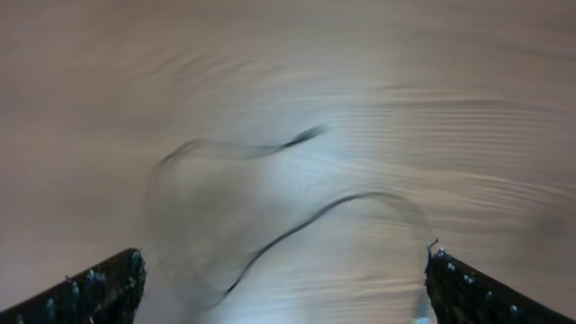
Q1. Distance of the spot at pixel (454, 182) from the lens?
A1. Roughly 44.1 cm.

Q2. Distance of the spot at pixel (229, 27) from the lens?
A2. Roughly 42.1 cm.

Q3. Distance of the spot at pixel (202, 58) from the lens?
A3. Roughly 41.5 cm.

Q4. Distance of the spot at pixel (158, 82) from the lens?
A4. Roughly 40.7 cm.

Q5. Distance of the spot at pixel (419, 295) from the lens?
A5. Roughly 42.7 cm.

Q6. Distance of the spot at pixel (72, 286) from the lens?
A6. Roughly 6.6 cm.

